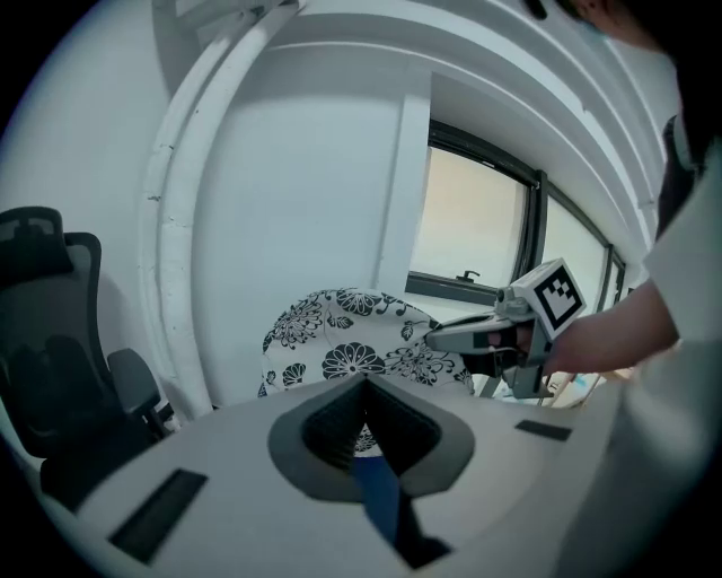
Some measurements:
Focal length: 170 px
The camera is separated from point 264,251 by 52.7 cm.
From the lens, point 320,225 is about 51.3 cm away.
Of point 422,222 and point 339,195, the one in front from the camera's view is point 339,195.
Point 344,139 has a depth from the camera of 45.3 cm.
The distance of point 320,225 from point 254,248 is about 25.0 cm.
Going straight from point 344,139 to point 422,222 covers 55.9 cm.
Point 254,248 lies at roughly 52.5 cm from the camera.
